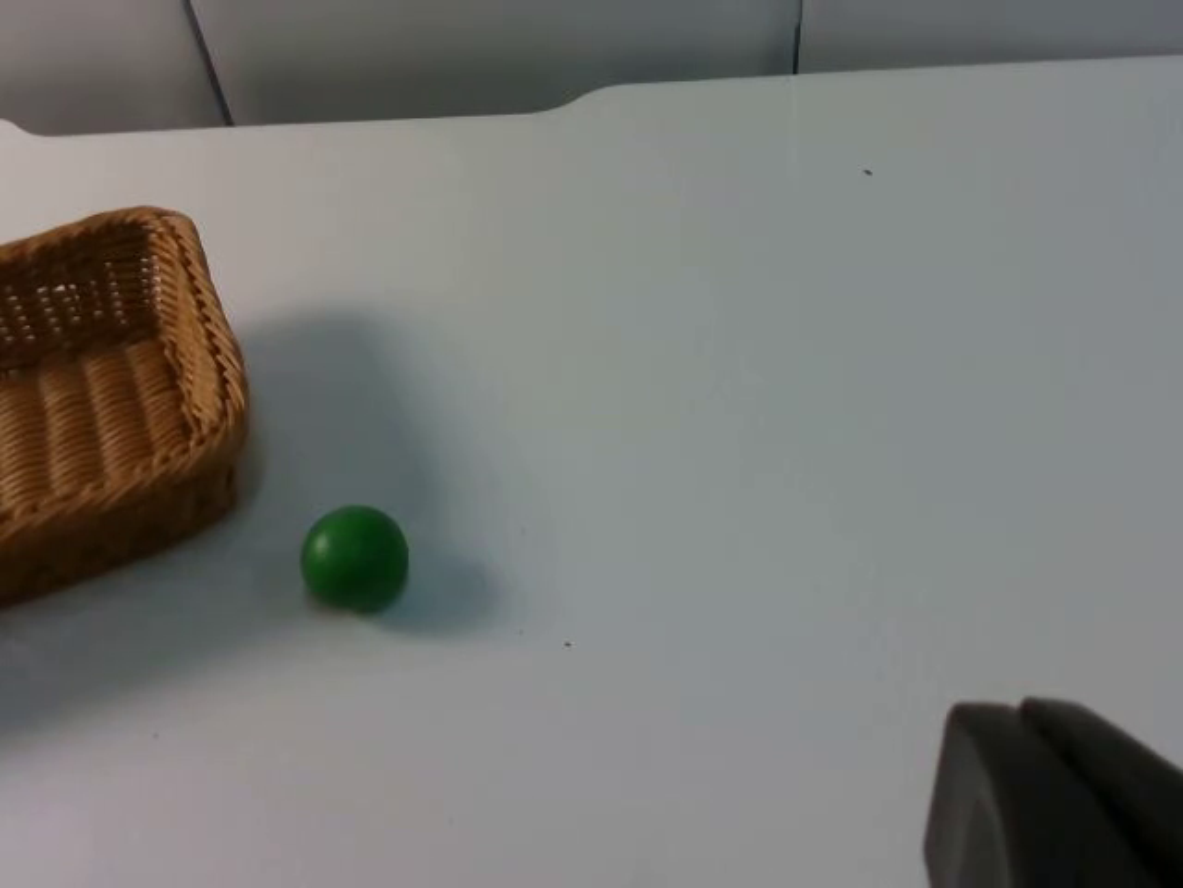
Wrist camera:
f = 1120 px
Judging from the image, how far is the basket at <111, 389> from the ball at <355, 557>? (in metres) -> Roughly 0.202 metres.
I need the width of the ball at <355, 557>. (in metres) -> Roughly 0.044 metres.
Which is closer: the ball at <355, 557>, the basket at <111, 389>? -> The ball.
